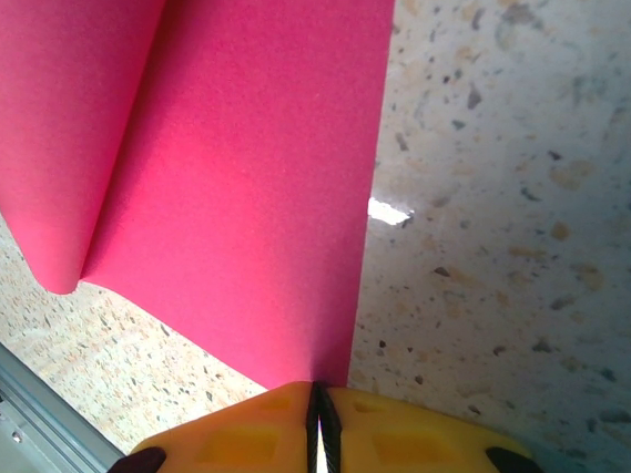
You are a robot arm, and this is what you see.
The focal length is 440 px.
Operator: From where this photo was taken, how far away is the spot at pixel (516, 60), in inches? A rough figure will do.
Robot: Its depth is about 2 inches.
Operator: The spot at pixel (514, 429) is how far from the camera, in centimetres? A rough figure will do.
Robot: It's roughly 7 centimetres from the lens.
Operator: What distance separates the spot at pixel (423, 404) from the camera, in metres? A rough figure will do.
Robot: About 0.08 metres from the camera.
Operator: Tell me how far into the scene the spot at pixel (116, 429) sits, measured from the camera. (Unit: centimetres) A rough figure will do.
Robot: Estimated at 19 centimetres.
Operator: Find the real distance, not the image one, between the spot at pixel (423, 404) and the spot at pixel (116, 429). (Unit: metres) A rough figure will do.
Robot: 0.17 metres or so.
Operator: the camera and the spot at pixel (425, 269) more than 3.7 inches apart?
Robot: No
